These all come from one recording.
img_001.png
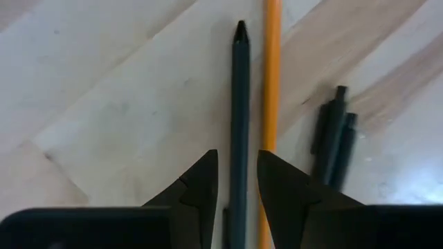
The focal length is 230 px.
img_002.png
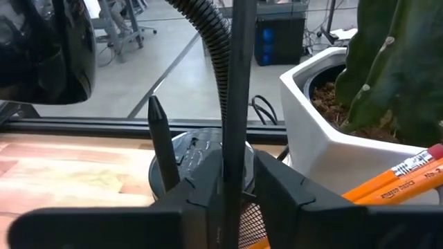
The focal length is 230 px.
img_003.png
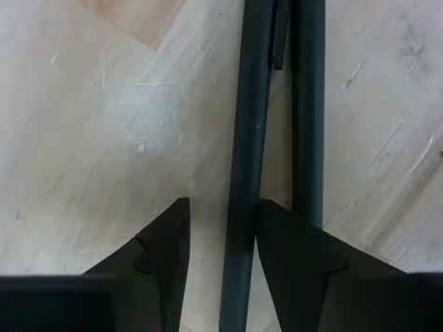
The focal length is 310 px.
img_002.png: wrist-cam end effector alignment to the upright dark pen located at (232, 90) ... left: 5 mm, then up: 35 mm
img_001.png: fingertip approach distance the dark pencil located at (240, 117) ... 18 mm
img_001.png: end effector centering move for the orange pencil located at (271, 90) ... right: 18 mm, then up: 29 mm
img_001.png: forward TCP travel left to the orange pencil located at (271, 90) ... 26 mm
